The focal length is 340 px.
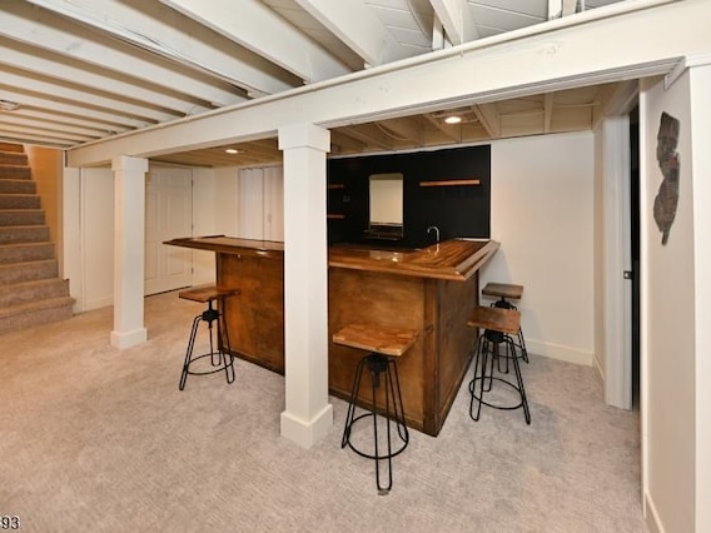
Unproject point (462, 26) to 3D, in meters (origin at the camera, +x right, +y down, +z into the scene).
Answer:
(0.46, -1.03, 1.49)

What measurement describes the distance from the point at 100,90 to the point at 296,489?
2.79m

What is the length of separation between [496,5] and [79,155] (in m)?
4.62

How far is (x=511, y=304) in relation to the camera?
3406mm

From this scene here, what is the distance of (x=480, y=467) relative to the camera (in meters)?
1.94

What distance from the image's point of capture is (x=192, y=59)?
1.77 metres

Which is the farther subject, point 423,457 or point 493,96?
point 423,457

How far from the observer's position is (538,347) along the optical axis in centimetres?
354

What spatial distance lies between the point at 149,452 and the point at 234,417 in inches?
21.1

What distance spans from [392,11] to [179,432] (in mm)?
2678

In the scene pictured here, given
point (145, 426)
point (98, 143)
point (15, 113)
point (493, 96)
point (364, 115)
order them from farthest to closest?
1. point (98, 143)
2. point (15, 113)
3. point (145, 426)
4. point (364, 115)
5. point (493, 96)

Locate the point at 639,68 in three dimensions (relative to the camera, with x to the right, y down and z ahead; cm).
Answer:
(105, -73, 128)

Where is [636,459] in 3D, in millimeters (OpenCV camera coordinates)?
(1603, 1103, 1979)

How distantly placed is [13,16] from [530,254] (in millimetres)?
4018

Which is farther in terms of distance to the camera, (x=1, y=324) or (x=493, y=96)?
(x=1, y=324)

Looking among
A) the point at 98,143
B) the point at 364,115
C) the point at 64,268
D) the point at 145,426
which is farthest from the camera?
the point at 64,268

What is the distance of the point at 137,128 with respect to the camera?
320 cm

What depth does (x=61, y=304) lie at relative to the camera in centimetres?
444

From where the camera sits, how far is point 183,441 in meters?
2.15

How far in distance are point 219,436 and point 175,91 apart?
2.33 m

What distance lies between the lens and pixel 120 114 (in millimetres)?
2818

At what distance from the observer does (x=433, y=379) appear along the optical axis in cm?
224

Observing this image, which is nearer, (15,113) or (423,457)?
(423,457)
